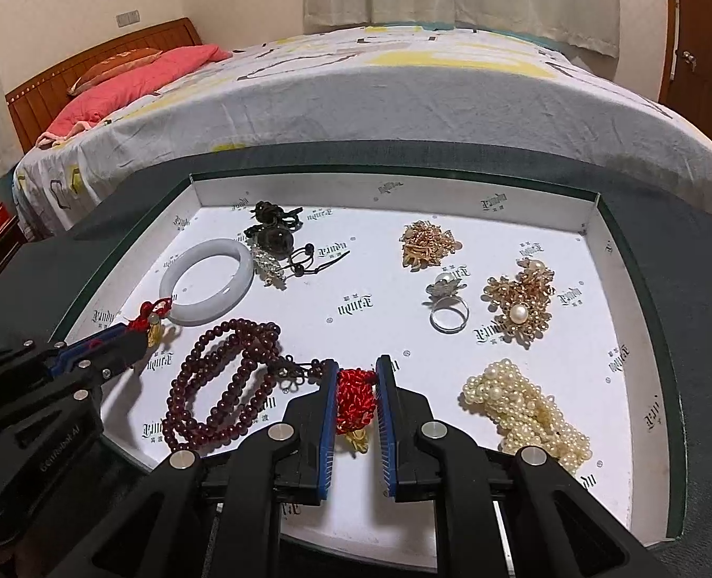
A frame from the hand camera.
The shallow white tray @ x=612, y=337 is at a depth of 13.5 cm.
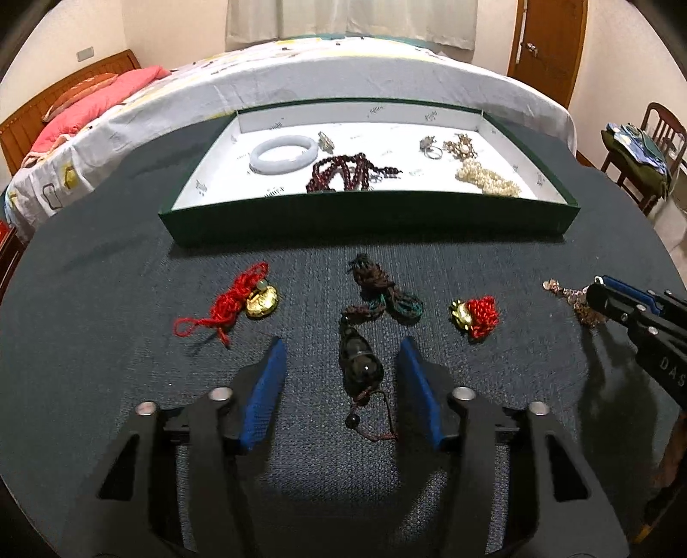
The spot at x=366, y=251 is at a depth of 16.6 cm.
